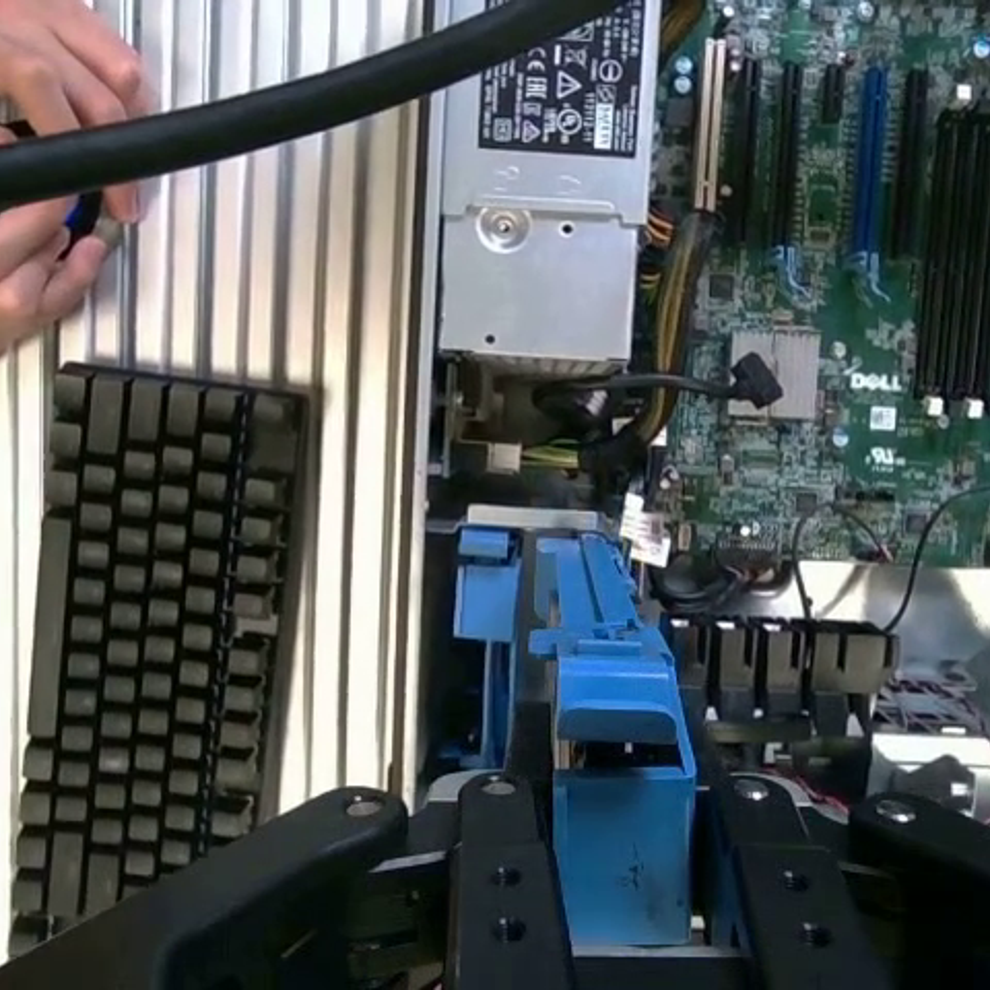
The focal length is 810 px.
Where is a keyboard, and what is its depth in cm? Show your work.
Pixel: (170, 568)
Edge pixels: (34, 658), (285, 678)
Size in the image = sqrt((285 - 34)**2 + (678 - 658)**2) = 252 px
Real size ~ 12.5 cm
Depth = focal length * real size / size in the image = 810 * 12.5 / 252 = 40.2 cm
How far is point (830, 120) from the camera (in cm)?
40.1
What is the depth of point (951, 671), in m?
0.437
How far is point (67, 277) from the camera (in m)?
0.399
